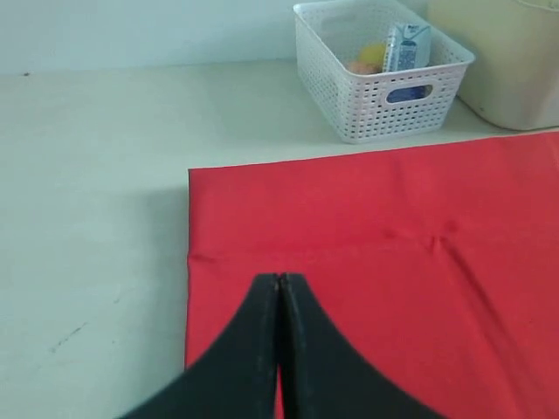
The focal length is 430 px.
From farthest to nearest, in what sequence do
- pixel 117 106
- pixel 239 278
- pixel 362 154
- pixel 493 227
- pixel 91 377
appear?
1. pixel 117 106
2. pixel 362 154
3. pixel 493 227
4. pixel 239 278
5. pixel 91 377

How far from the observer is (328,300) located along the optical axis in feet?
1.08

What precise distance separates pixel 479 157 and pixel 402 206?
114 mm

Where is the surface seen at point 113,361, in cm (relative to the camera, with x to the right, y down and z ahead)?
(-11.3, 11.8, 29.8)

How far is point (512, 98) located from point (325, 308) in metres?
0.33

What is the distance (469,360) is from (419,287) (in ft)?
0.20

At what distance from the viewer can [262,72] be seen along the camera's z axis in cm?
62.0

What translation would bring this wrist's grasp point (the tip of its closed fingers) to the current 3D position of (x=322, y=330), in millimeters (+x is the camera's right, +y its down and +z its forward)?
(7, -4, -34)

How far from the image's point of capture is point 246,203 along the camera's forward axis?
391mm

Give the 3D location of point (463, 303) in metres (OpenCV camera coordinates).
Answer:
(0.140, 0.086, 0.328)

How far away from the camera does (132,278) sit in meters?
0.35

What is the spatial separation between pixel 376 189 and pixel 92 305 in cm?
26.3

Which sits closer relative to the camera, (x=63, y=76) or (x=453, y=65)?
(x=453, y=65)

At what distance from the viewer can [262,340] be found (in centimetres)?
8.2

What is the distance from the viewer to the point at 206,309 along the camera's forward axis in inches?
12.48

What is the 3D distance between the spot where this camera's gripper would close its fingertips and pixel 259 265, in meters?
0.23

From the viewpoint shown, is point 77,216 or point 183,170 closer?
point 77,216

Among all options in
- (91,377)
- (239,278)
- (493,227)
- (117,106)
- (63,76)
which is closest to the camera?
(91,377)

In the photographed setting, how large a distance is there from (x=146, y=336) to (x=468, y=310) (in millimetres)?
238

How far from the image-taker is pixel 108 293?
339 millimetres

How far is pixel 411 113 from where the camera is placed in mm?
478

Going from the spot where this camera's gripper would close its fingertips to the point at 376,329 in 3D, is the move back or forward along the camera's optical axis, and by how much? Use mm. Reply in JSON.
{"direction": "forward", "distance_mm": 193}

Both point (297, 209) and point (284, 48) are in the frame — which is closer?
point (297, 209)

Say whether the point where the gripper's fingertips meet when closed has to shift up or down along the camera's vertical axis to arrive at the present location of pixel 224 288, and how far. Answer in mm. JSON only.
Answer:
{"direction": "down", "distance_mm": 44}

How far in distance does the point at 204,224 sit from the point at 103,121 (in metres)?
0.24

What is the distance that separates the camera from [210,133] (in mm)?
503

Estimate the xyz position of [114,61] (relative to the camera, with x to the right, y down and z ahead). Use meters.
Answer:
(-0.233, -0.184, 0.620)
